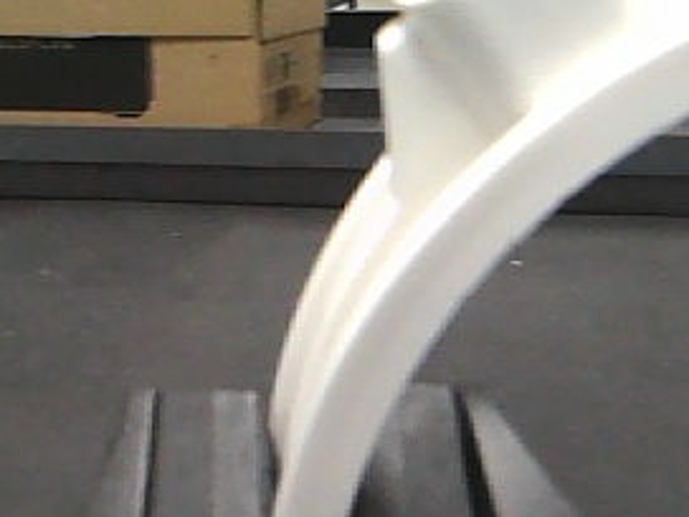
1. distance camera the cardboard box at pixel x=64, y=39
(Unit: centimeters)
115.9
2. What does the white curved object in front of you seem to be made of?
Smooth, hard plastic
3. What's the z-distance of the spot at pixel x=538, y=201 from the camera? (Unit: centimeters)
8.5
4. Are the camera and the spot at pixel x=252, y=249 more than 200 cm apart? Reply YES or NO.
NO
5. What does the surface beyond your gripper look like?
It is a flat, dark grey surface with a few small pale specks and a raised dark edge at the back.
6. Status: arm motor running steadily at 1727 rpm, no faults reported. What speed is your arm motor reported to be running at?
1727 rpm
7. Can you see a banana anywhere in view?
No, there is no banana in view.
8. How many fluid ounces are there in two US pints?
There are 32 US fluid ounces in two US pints.
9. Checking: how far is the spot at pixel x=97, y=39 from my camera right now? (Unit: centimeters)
115.3
